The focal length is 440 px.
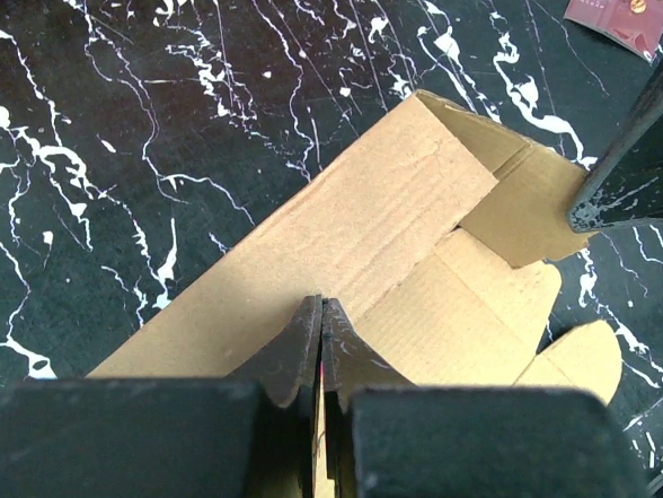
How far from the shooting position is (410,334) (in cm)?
24.1

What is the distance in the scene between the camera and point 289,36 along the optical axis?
0.908ft

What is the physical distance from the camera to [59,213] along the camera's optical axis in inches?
9.20

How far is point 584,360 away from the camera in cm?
25.3

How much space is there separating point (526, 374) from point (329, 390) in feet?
0.688

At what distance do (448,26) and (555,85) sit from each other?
0.082 meters

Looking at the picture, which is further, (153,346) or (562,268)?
(562,268)

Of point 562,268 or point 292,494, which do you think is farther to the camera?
point 562,268

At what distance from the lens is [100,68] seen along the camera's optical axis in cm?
25.5

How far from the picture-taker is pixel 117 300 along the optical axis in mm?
228

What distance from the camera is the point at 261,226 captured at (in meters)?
0.153

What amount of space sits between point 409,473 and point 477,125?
0.171 m

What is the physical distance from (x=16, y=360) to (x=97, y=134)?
0.416 feet

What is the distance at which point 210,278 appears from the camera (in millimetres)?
146

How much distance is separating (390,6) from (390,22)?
0.012 metres

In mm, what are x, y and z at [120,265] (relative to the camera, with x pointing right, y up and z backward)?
(-113, -9, -232)

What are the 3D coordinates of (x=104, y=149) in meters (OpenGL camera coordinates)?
(-0.128, 0.056, -0.245)

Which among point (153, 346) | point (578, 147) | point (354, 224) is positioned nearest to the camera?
point (153, 346)

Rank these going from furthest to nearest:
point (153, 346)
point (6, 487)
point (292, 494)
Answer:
1. point (153, 346)
2. point (292, 494)
3. point (6, 487)

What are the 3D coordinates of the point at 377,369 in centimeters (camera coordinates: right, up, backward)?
(0.9, -2.3, -8.5)

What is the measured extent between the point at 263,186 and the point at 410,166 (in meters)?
0.110

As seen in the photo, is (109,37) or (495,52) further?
(495,52)

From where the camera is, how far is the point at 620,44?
311mm
